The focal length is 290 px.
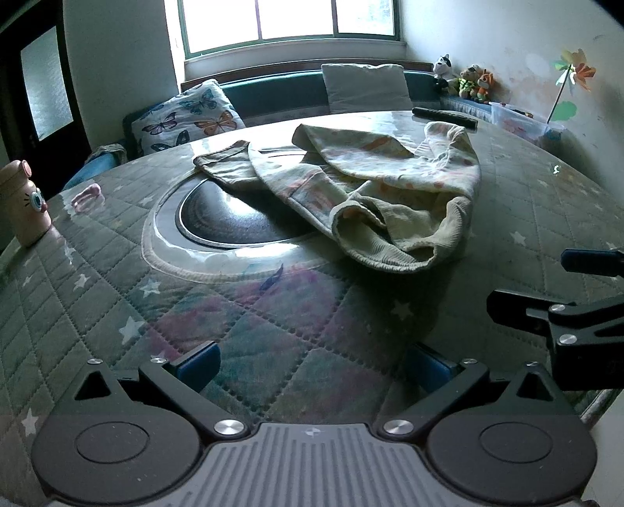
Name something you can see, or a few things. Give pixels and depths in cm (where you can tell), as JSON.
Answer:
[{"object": "dark circular inset", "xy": [234, 218], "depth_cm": 28.9}, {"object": "round table", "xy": [117, 281], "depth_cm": 23.1}, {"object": "pale printed garment", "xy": [374, 195]}]

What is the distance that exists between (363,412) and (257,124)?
6.316 feet

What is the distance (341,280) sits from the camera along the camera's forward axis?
20.6cm

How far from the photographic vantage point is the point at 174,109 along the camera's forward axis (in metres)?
1.351

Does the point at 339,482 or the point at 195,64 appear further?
the point at 195,64

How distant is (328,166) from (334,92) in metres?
1.666

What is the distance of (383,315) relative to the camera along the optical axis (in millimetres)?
180

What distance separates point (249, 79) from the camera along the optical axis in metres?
1.645

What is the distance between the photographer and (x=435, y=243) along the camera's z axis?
13.2cm

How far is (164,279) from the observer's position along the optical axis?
0.224 m

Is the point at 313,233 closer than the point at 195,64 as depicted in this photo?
Yes

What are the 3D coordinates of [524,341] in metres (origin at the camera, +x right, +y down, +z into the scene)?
(0.142, 0.045, 0.153)

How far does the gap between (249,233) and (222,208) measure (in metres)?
0.070

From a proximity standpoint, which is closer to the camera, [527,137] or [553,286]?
[553,286]

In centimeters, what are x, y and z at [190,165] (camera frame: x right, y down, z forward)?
(-21.1, -18.5, 43.7)

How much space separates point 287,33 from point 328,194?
2731 millimetres

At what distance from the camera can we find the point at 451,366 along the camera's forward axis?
9.6 centimetres

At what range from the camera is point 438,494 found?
0.125 feet
